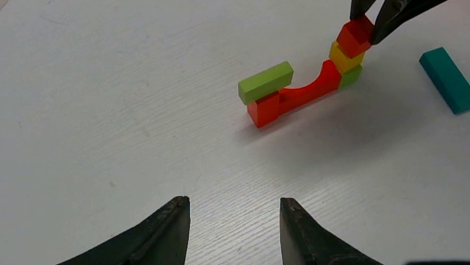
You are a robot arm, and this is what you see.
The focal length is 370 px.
In which direction, rightward or leftward from the camera, would a sideways sweep of the yellow cube at <344, 64> bring it into contact with the lime-green block at <254, 88>?
A) leftward
B) rightward
Answer: A) leftward
If x increases rightward in the image, is the image x of the yellow cube at <344, 64> minus the image x of the lime-green block at <254, 88> negative or positive?
A) positive
B) negative
Answer: A) positive
